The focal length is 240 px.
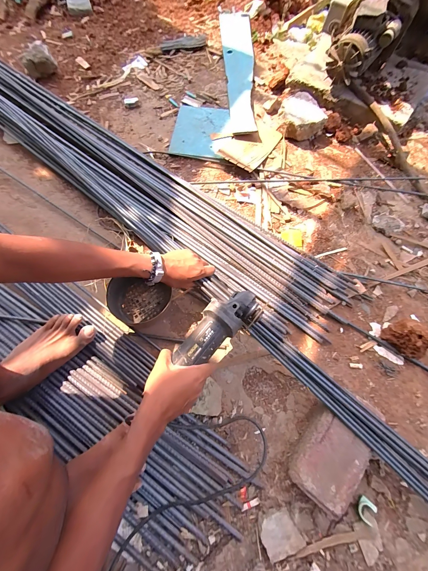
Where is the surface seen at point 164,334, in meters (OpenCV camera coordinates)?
(-0.120, 0.111, 0.569)

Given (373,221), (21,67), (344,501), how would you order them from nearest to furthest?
(344,501) → (373,221) → (21,67)

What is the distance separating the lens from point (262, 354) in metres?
0.56

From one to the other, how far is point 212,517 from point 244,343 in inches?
12.20

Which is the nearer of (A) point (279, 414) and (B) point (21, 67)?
(A) point (279, 414)

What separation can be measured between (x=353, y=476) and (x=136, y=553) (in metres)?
0.40

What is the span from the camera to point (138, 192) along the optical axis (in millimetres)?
656

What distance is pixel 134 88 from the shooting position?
31.94 inches

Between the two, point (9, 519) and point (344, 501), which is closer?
point (9, 519)

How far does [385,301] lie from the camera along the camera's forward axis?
0.60 metres

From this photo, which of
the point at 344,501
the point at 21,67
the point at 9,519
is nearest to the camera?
the point at 9,519

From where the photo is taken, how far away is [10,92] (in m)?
0.70

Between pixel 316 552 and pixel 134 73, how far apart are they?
142.3cm

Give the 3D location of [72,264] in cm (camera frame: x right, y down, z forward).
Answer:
(-23.0, -3.7, 37.4)

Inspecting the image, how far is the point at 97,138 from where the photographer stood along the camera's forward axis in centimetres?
70.0

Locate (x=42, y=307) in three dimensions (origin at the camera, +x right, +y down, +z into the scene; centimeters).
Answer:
(-39.5, 4.7, 54.0)

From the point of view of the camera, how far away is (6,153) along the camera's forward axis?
0.69 meters

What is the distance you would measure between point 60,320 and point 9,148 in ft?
2.11

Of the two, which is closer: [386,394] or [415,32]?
[386,394]

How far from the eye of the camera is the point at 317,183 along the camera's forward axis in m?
0.68

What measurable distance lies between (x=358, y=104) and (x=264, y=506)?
1078mm

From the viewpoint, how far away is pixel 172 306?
58.2cm

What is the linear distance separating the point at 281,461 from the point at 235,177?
28.51 inches
